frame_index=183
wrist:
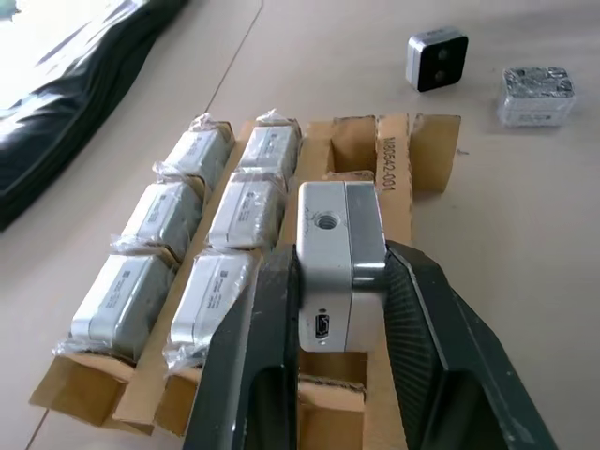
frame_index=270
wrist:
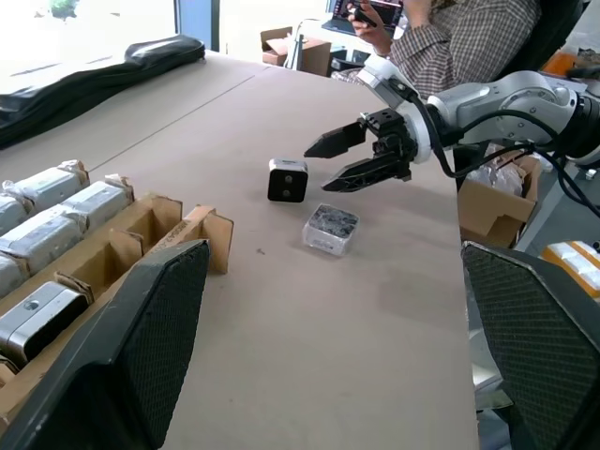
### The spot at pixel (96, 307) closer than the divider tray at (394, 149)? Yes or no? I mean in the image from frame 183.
Yes

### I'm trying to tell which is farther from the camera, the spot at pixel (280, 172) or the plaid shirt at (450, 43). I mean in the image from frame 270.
plaid shirt at (450, 43)

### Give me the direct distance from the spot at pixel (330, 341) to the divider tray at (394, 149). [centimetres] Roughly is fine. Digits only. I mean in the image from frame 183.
13

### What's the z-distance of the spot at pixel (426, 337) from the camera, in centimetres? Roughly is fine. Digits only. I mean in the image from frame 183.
6

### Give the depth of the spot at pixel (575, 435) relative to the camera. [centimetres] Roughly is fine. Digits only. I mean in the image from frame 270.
6

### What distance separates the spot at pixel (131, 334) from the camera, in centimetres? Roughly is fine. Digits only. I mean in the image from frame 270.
6

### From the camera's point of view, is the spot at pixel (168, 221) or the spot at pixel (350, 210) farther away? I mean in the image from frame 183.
spot at pixel (168, 221)

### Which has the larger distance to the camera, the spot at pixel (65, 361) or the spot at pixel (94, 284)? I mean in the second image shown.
spot at pixel (94, 284)

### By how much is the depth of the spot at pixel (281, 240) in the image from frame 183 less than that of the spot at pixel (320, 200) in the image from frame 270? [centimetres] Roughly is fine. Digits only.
21

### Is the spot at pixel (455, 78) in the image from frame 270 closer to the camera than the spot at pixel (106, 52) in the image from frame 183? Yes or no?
No

